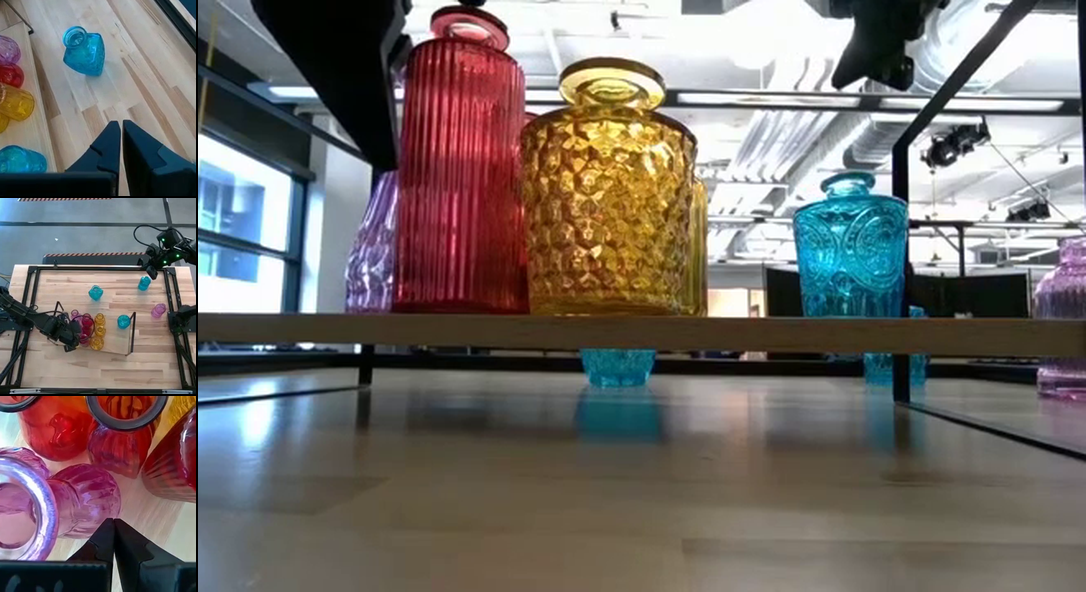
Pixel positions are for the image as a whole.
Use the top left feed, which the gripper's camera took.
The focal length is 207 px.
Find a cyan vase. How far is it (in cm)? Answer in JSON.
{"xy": [84, 51], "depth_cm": 38.3}
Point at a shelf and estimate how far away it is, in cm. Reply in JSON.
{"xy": [42, 122], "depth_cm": 42.7}
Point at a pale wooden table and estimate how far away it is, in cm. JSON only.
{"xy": [159, 94], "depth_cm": 42.9}
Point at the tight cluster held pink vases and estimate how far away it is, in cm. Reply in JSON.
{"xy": [2, 48], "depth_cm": 43.9}
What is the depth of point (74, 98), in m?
0.475
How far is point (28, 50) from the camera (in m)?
0.492
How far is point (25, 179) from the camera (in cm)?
3.5
